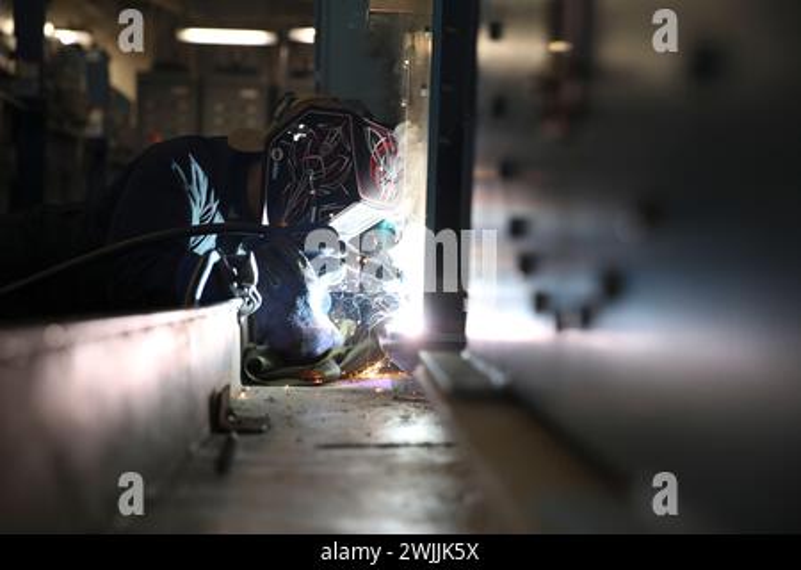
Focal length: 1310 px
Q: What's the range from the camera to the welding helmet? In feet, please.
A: approx. 8 feet
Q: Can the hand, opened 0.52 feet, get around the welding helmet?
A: no
